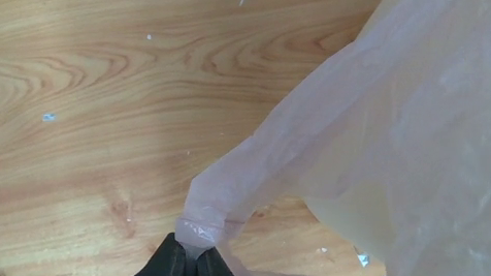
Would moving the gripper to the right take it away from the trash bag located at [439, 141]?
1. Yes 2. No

2

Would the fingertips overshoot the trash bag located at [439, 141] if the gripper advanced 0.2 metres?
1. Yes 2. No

1

